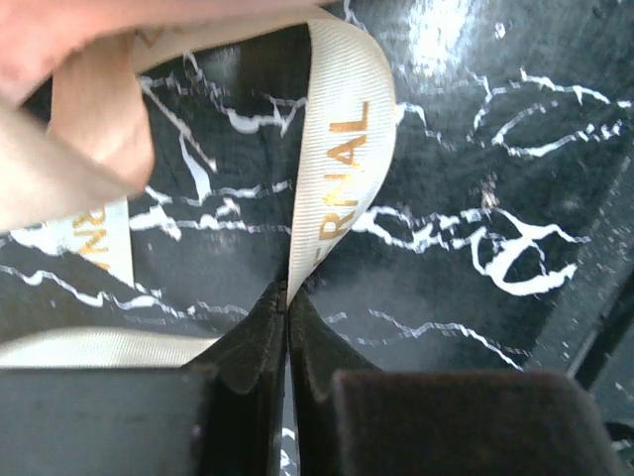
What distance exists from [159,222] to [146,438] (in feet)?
0.398

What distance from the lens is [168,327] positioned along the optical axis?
160 millimetres

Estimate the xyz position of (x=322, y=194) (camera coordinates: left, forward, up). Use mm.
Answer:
(-2, 132, 13)

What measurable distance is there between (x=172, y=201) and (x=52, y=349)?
8.4 cm

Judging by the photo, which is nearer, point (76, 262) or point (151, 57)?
point (151, 57)

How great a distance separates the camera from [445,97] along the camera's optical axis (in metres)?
0.125

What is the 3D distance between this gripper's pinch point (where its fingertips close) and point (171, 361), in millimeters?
54

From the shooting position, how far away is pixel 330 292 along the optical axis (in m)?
0.153

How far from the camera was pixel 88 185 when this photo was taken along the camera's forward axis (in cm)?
10.3

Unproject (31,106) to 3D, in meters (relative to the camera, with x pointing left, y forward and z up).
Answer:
(0.087, 0.125, 0.040)

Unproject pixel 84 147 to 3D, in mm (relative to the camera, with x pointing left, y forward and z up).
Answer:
(63, 113, 25)

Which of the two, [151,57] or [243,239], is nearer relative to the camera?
[151,57]

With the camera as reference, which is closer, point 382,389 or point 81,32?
point 382,389

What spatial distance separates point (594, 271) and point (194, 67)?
0.146 m

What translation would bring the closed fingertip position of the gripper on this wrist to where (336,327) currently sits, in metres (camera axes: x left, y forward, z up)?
(-0.018, 0.010, -0.014)

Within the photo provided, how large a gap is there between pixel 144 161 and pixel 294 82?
0.050m

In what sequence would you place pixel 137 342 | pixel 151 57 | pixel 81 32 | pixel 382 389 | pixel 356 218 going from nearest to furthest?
pixel 382 389, pixel 81 32, pixel 151 57, pixel 356 218, pixel 137 342

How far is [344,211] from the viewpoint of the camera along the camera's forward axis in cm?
13.4

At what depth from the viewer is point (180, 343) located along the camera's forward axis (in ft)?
0.530

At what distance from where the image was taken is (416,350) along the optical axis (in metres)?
0.163

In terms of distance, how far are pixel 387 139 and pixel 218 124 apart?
0.051 metres

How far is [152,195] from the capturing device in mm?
138

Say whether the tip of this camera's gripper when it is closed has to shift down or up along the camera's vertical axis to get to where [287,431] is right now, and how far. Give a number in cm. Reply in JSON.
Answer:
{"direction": "down", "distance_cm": 2.6}

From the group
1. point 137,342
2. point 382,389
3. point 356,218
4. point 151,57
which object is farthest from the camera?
point 137,342

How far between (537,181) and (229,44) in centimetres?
10.1

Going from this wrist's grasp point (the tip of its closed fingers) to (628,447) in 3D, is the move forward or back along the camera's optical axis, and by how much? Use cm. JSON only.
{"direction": "forward", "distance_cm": 3.4}

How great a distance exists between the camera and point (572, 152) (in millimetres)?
131
